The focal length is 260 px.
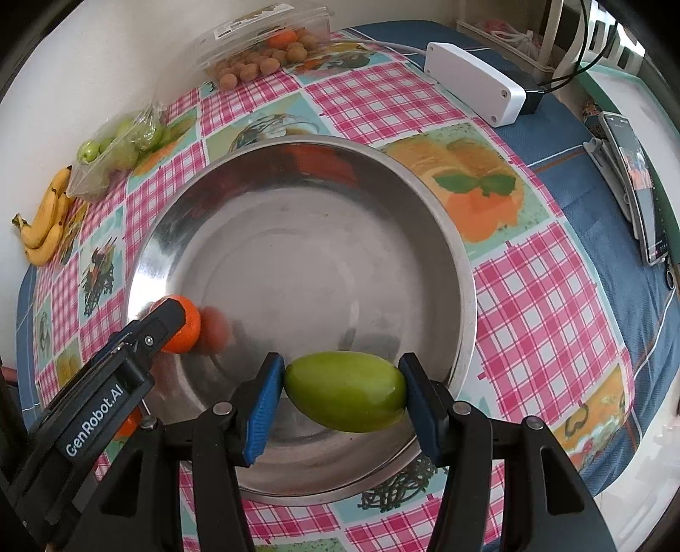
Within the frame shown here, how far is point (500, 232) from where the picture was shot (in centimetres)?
15.2

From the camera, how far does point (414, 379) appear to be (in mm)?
93

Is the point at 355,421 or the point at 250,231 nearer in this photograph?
the point at 355,421

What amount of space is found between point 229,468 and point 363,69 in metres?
0.34

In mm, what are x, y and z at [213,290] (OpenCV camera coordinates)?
(-90, -1, 173)

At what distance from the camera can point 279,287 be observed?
166 millimetres

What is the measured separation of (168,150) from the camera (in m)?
0.23

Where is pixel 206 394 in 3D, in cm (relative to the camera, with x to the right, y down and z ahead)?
(-9.2, 7.1, 15.5)

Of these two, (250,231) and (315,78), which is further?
(315,78)

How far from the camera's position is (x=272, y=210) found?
179mm

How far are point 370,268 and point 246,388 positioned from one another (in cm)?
10.2

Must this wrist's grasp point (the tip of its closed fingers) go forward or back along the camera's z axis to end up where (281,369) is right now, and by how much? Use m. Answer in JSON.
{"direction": "back", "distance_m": 0.018}

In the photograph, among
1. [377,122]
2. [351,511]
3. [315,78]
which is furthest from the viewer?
[315,78]

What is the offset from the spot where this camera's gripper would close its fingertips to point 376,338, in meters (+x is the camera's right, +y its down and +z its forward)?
(0.021, -0.010, 0.019)

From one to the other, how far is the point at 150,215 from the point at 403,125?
0.840 feet

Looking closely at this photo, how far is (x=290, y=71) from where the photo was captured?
0.765ft

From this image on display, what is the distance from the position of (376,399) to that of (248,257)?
5.10 inches

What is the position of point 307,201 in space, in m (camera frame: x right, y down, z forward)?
(-0.022, -0.063, 0.175)

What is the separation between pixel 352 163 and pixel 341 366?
12.3cm

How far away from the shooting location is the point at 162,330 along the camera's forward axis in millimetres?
112

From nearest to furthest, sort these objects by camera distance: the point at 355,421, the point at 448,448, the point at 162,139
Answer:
the point at 448,448
the point at 355,421
the point at 162,139

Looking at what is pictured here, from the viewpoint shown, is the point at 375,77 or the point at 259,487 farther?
the point at 375,77

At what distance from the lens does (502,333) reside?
136 mm

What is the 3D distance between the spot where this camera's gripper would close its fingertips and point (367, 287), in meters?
0.05

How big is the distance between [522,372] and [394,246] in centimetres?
11.6

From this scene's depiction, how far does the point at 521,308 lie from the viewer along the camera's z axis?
137mm

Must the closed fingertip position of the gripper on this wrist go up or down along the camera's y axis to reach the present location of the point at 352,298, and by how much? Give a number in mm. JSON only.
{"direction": "up", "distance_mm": 33}
